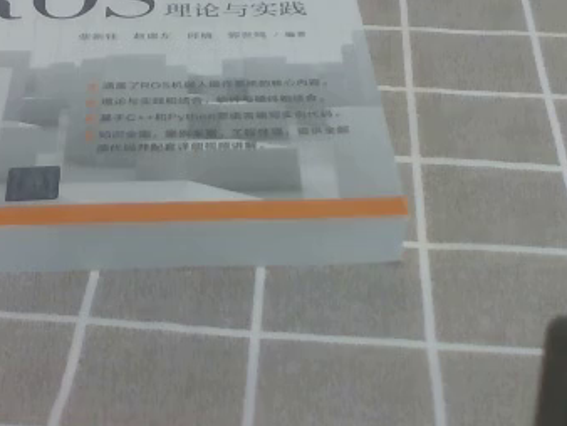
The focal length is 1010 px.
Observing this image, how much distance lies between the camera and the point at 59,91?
13.01 inches

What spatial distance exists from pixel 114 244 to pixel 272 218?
0.152ft

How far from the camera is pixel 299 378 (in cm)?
27.1

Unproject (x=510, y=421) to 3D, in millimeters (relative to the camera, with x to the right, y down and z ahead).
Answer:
(58, 54, 264)

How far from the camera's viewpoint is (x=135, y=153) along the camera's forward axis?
309 millimetres

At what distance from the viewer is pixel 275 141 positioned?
0.32 metres

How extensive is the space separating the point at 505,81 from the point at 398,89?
0.129 ft

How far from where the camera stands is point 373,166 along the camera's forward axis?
30.8 cm

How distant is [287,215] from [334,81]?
0.07 m

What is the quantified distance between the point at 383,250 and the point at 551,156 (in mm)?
77

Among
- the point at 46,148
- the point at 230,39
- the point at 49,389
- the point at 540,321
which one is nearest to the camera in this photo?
the point at 49,389

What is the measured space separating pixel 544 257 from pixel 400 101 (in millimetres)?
82

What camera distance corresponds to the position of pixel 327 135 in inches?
12.52

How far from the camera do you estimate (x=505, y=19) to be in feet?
1.31

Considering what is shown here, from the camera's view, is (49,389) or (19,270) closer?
(49,389)

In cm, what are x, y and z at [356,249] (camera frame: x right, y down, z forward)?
(2.1, 1.1, 30.0)

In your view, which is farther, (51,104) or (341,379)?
(51,104)

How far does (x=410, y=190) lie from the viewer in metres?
0.33

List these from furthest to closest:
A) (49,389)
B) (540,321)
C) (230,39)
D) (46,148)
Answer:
(230,39) > (46,148) > (540,321) > (49,389)

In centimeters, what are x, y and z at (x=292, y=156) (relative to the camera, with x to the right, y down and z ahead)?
(0.3, -1.7, 31.0)

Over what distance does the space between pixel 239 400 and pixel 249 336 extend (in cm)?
2.2

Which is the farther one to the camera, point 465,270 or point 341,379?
point 465,270

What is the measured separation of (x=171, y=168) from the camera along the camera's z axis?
30.5 cm
